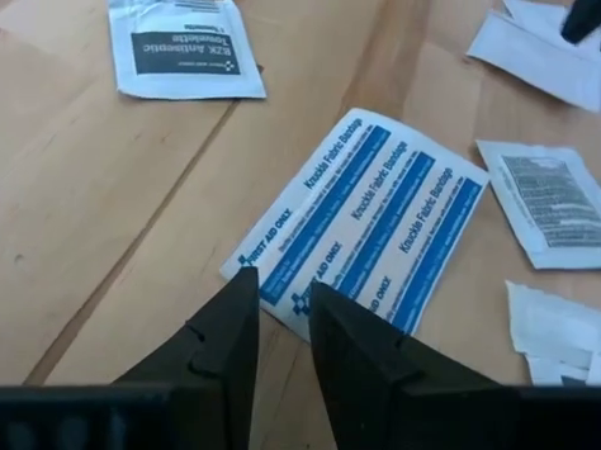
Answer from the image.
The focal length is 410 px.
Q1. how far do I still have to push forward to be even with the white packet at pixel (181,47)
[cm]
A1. 5 cm

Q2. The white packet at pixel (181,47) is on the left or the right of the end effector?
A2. left

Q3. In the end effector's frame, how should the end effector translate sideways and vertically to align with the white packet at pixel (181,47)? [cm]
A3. 3 cm to the left; 6 cm up

